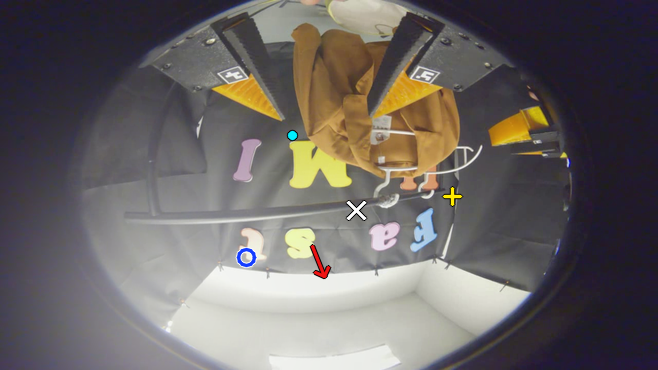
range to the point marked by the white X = 98.9 cm
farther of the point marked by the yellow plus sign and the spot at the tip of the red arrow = the spot at the tip of the red arrow
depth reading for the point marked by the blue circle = 108.2 cm
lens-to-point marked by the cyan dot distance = 89.3 cm
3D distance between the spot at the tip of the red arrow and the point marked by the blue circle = 69.6 cm
